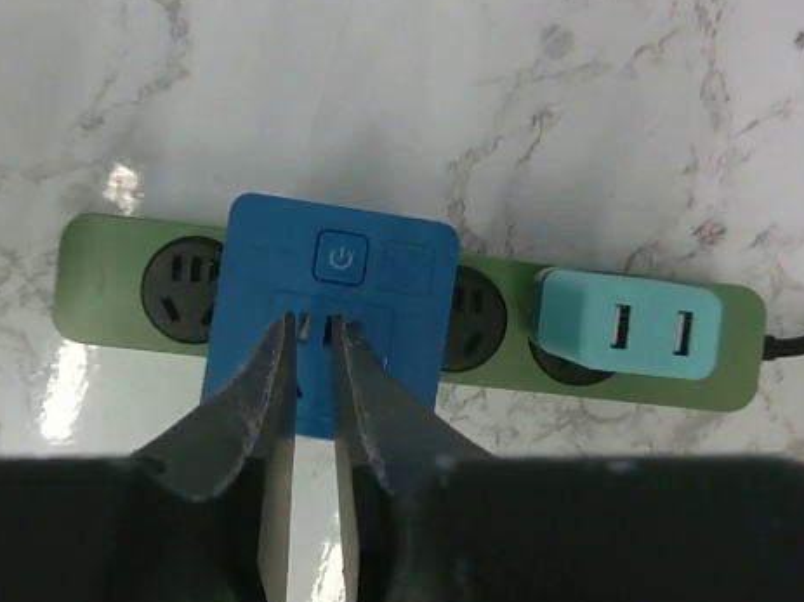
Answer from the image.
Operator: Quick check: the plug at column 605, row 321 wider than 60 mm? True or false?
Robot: False
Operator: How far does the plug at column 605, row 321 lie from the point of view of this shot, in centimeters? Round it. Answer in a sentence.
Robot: The distance from the camera to the plug at column 605, row 321 is 19 cm.
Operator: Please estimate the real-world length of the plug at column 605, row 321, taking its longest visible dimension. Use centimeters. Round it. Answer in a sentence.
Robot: In real life, the plug at column 605, row 321 is about 5 cm long.
